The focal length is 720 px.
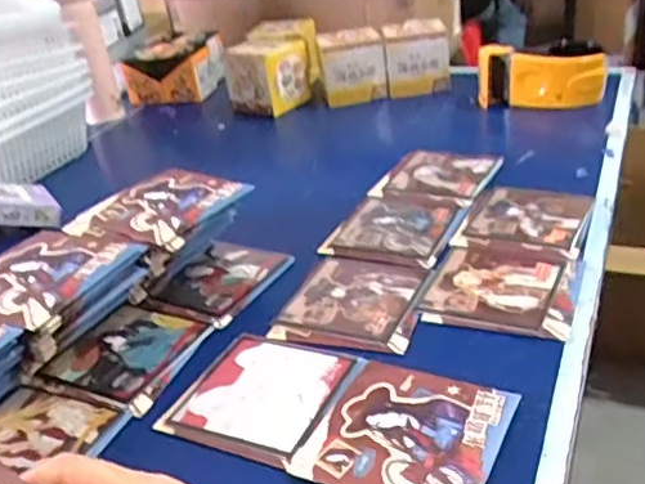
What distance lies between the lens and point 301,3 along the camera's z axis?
1373 millimetres

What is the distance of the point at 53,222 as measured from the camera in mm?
863

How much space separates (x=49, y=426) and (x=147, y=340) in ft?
0.362

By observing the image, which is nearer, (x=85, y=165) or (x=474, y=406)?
(x=474, y=406)

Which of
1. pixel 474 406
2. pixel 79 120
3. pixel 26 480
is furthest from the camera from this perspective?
pixel 79 120

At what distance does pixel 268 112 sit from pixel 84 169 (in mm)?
344

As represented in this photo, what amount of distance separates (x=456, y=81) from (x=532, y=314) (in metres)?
0.644

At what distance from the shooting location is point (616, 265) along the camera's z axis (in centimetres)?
143.0

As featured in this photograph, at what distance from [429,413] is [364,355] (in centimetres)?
8.9

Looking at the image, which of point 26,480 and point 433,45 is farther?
point 433,45

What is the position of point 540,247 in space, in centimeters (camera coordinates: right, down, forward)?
(20.4, 0.5, 66.1)

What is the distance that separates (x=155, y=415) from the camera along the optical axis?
1.754 ft

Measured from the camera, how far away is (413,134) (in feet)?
3.490

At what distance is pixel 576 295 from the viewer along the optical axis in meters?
0.596

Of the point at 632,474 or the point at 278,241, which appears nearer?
the point at 278,241

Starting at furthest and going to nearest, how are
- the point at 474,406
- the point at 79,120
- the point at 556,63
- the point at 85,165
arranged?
the point at 85,165, the point at 79,120, the point at 556,63, the point at 474,406

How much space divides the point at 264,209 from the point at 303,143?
12.0cm

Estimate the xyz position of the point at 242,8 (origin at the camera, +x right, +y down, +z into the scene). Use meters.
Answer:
(-0.159, -0.468, 1.454)

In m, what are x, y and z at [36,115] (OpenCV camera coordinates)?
(-0.380, -0.169, 0.978)

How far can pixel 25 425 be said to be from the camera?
0.538m

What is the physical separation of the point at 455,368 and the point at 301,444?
127 mm

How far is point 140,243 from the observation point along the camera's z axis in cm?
62.4

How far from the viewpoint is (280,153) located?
113.7 cm
